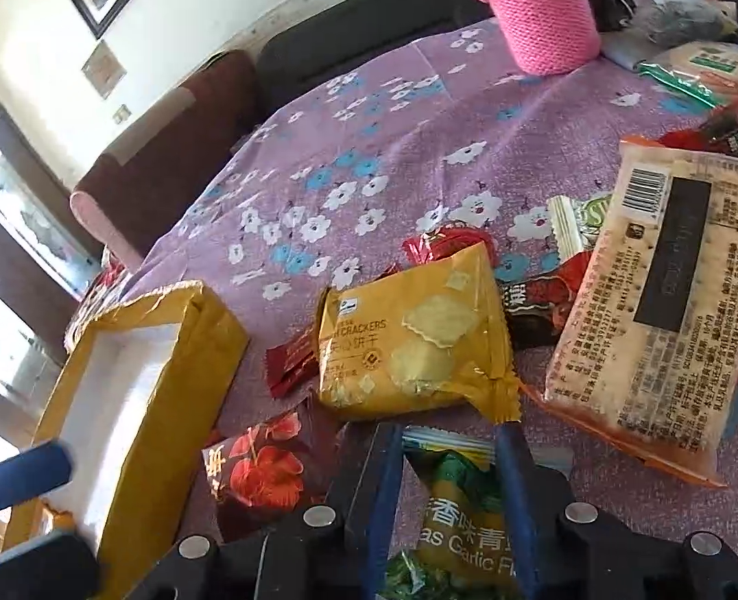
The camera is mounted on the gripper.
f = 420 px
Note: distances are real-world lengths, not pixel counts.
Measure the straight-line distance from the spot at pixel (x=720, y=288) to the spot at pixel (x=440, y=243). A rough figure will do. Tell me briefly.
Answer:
Looks like 0.12 m.
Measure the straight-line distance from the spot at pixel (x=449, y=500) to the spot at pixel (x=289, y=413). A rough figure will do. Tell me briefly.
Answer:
Looks like 0.07 m.
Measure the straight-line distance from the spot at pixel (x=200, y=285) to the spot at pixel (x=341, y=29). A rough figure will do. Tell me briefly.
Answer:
Looks like 1.45 m.
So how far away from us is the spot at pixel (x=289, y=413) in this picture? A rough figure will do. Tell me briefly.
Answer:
Somewhere near 0.15 m.
